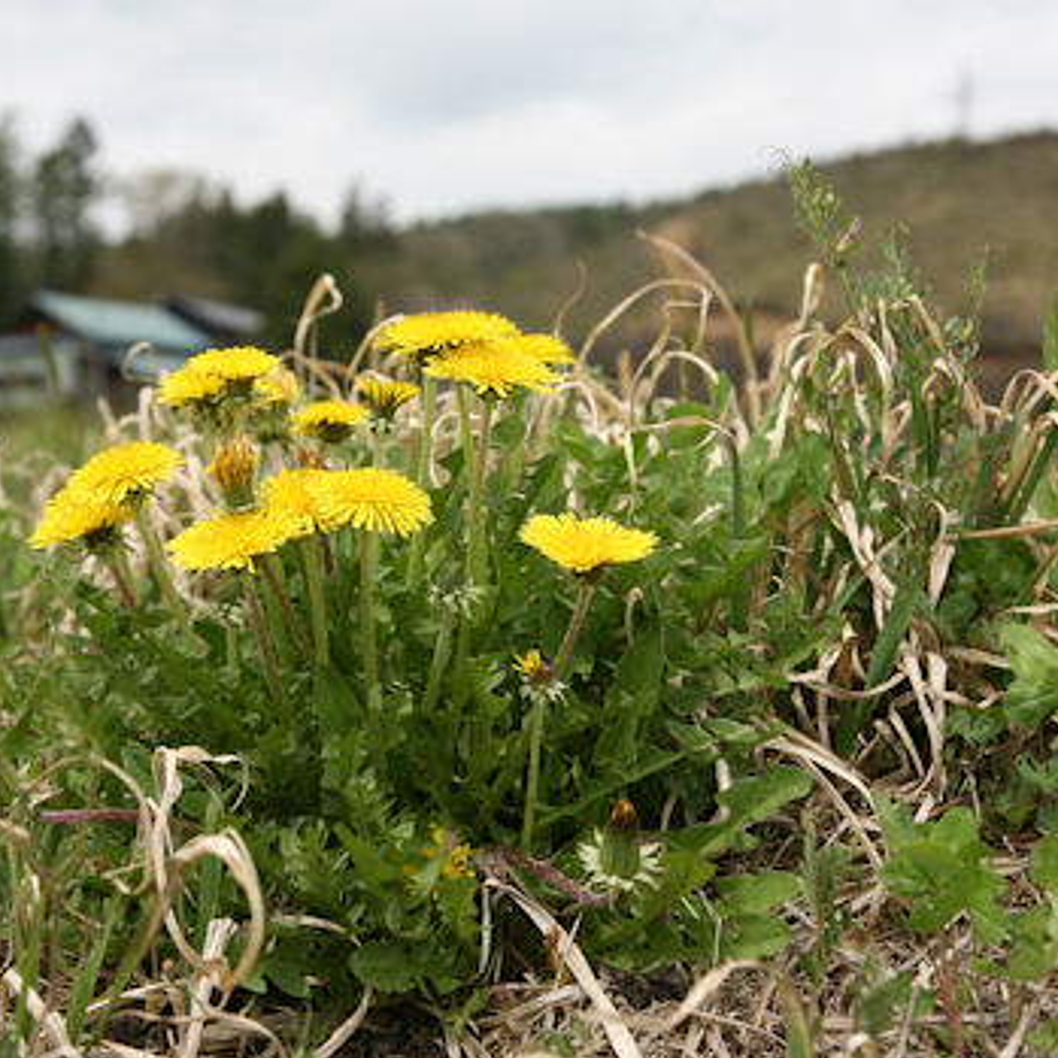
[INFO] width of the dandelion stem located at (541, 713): 3 millimetres.
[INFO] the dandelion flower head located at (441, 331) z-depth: 433 millimetres.
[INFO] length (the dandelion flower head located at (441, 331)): 39 millimetres.
